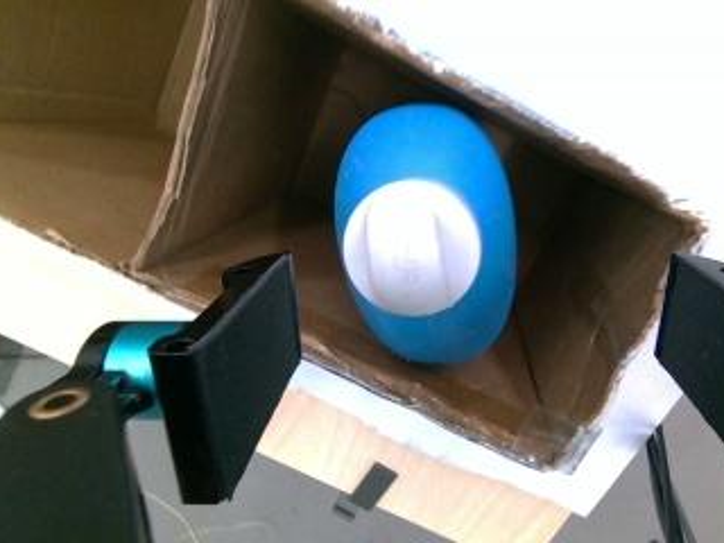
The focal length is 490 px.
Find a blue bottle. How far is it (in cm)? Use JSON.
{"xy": [426, 234], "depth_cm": 10.7}
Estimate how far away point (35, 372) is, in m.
1.093
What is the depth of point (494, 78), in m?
0.286
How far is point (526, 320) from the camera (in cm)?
27.3
